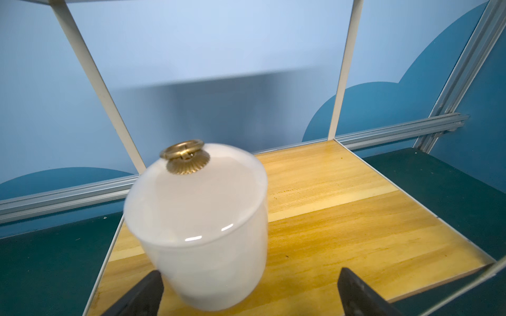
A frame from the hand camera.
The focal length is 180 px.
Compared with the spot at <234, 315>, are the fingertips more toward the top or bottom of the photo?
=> Top.
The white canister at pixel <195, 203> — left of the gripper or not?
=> Yes.
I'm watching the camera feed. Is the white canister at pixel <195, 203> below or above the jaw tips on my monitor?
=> Above.
